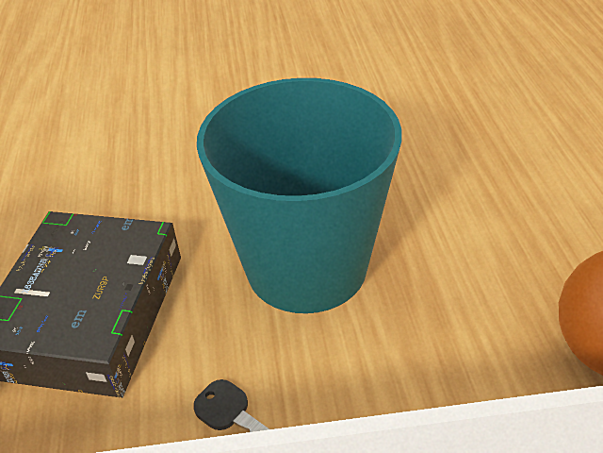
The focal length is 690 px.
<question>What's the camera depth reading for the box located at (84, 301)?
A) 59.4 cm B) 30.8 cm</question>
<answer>B) 30.8 cm</answer>
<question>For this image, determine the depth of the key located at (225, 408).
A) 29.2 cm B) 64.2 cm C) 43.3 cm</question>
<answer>A) 29.2 cm</answer>
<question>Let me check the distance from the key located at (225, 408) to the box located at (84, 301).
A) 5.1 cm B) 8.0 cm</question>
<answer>B) 8.0 cm</answer>
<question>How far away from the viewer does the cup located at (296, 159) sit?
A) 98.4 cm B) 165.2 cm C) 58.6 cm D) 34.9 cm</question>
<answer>D) 34.9 cm</answer>
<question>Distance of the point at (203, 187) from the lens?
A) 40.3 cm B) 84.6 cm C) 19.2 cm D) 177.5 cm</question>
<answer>A) 40.3 cm</answer>
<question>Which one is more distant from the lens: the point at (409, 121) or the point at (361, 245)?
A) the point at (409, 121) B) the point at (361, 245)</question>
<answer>A) the point at (409, 121)</answer>
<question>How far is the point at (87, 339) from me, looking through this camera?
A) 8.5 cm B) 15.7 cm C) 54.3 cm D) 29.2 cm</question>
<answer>D) 29.2 cm</answer>
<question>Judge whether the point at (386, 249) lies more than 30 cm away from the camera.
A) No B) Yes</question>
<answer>B) Yes</answer>
